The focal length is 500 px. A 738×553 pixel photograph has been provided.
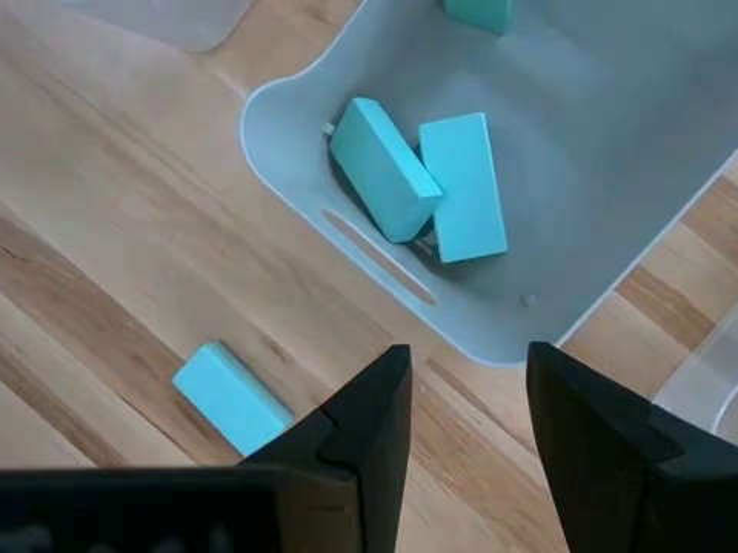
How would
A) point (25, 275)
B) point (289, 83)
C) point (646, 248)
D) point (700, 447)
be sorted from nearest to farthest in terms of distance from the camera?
1. point (700, 447)
2. point (646, 248)
3. point (289, 83)
4. point (25, 275)

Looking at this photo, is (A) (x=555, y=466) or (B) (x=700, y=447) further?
(A) (x=555, y=466)

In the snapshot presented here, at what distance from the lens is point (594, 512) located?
0.069 meters

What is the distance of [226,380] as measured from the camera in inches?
10.62

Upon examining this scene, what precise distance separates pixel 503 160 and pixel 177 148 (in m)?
0.173

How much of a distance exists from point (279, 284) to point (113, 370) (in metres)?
0.114

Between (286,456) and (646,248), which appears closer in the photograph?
(286,456)

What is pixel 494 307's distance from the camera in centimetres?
23.6

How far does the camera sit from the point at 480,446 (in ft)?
0.834

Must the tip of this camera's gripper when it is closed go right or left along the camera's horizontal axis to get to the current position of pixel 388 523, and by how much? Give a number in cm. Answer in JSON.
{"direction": "left", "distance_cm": 2.0}

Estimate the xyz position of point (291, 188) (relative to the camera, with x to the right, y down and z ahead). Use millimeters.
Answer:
(-29, -34, 194)

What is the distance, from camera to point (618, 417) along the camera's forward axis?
0.066 meters

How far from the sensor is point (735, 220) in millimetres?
214

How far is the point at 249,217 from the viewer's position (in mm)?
273

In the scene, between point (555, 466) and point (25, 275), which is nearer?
point (555, 466)

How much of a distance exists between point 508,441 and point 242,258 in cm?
17.1

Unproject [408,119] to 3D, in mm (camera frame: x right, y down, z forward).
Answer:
(20, -78, 244)

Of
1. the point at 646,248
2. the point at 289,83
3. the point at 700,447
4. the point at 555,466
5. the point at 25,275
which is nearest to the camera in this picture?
the point at 700,447

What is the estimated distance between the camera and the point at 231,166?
0.273 metres

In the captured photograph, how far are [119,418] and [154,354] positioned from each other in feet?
0.150

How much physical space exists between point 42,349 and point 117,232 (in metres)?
0.086

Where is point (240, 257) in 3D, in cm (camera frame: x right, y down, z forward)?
(-6.8, -1.0, 27.7)

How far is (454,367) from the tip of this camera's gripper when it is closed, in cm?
15.1

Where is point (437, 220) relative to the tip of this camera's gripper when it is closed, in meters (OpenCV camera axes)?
(0.007, -0.043, 0.107)

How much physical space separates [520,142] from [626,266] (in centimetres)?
10.1

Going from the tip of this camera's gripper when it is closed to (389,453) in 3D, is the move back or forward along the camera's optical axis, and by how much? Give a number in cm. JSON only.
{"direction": "back", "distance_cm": 3.0}

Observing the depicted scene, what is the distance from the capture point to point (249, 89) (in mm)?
267
